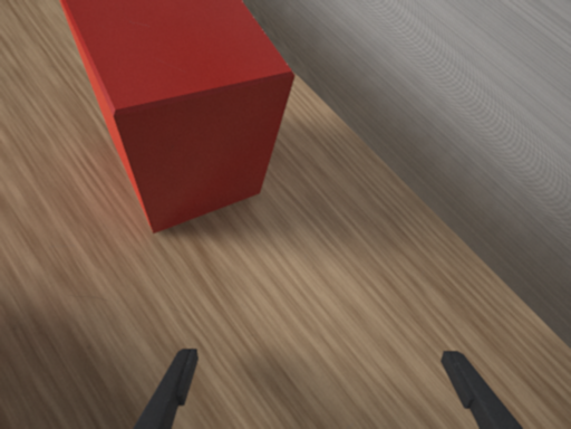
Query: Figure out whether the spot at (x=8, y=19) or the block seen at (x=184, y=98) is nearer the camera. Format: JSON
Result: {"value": "block seen at (x=184, y=98)"}
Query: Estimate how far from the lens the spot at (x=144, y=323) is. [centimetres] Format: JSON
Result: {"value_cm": 11.8}
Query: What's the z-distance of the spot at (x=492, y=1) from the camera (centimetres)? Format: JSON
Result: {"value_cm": 31.5}
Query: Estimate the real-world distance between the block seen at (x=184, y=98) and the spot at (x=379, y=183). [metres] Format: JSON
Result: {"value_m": 0.118}
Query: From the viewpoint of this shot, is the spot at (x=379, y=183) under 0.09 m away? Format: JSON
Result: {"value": false}
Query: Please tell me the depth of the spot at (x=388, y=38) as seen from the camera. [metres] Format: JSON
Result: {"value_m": 0.412}
